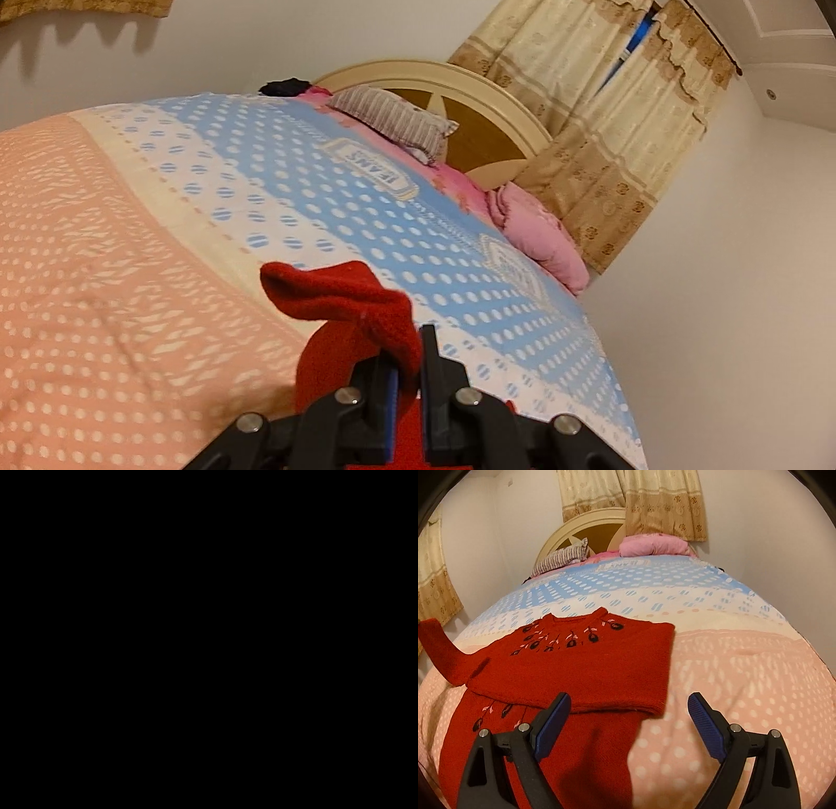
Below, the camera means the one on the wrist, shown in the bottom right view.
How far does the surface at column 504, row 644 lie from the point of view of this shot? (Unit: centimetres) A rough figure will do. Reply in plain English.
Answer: From where the picture was taken, the surface at column 504, row 644 is about 31 cm away.
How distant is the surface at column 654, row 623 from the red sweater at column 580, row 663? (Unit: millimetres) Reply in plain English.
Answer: The estimated distance from the surface at column 654, row 623 to the red sweater at column 580, row 663 is 151 mm.
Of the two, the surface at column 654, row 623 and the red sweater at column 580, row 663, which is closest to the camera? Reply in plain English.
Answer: Comparing how far the surface at column 654, row 623 and the red sweater at column 580, row 663 are from the camera, the nearer is the red sweater at column 580, row 663.
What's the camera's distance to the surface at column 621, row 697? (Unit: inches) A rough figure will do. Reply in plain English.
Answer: From the lens, the surface at column 621, row 697 is about 6 in away.
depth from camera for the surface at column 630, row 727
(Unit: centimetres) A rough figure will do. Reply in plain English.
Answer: The estimated depth of the surface at column 630, row 727 from the camera is 14 cm.
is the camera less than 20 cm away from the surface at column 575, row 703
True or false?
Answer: True
